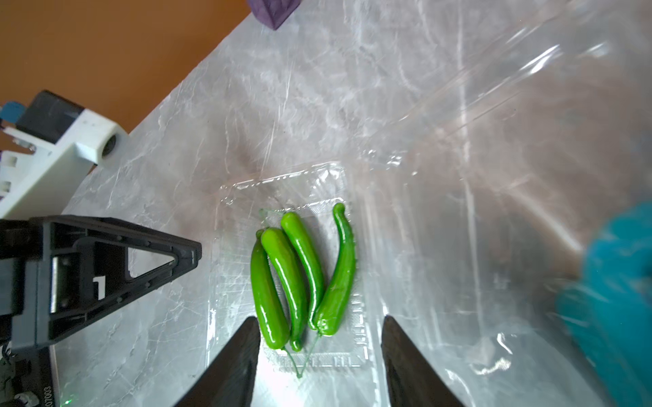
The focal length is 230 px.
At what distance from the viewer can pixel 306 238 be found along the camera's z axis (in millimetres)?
213

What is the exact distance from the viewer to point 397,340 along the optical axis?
0.257 ft

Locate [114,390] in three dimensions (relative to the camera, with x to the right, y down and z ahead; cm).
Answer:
(-22.0, 19.2, 24.5)

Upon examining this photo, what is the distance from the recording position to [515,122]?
20.7 cm

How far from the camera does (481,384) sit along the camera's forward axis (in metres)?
0.162

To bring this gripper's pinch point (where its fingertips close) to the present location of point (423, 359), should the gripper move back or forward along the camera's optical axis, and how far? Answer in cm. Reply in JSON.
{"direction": "back", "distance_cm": 2.5}

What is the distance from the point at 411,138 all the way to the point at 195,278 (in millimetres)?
272

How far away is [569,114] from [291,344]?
303mm

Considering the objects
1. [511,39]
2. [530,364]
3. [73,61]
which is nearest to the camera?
[530,364]

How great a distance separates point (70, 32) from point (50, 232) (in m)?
0.334

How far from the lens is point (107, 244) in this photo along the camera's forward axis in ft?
0.565

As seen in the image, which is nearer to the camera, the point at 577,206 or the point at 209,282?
the point at 577,206

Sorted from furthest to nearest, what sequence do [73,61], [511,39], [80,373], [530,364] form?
[73,61] → [80,373] → [511,39] → [530,364]

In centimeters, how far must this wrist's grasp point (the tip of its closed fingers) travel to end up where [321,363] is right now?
12.9

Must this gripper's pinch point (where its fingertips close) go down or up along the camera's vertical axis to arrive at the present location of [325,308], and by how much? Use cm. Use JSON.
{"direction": "down", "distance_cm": 3.3}

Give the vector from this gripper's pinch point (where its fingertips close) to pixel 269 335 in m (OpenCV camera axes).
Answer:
(-0.042, 0.053, 0.092)

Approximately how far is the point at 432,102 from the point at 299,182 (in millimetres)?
160

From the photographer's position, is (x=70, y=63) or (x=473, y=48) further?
(x=70, y=63)

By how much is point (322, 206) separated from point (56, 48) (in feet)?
1.337

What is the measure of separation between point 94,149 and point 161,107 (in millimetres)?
258

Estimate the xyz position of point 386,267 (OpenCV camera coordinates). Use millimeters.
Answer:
(60, 56, 203)

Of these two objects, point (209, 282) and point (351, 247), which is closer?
point (351, 247)

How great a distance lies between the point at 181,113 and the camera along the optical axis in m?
0.351

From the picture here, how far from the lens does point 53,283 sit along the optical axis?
0.128 meters

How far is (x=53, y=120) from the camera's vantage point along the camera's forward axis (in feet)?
0.512

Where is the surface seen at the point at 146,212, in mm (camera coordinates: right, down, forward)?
(-235, 17, 310)

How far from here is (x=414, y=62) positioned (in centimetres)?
25.6
